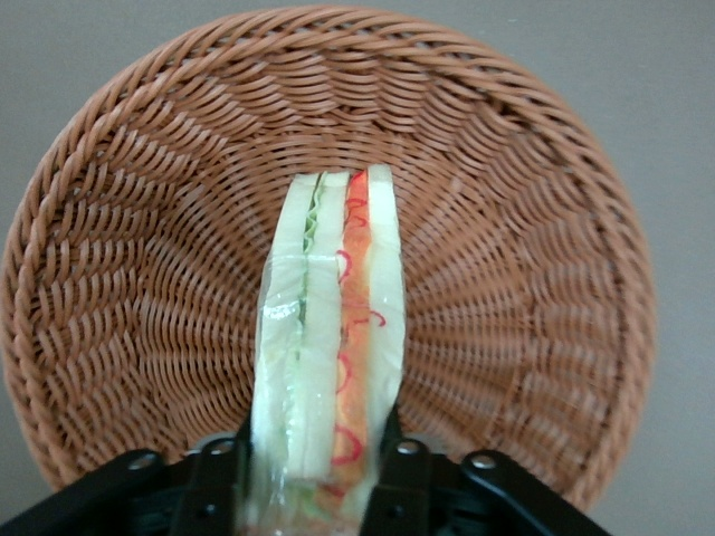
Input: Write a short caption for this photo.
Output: Gripper with wrapped sandwich over wicker basket
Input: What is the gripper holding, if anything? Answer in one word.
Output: Sandwich
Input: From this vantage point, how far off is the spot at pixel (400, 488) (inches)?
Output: 3.7
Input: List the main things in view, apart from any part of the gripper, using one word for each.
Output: Sandwich, basket
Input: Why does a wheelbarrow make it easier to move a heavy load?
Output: It works as a lever, with the wheel carrying much of the load's weight.
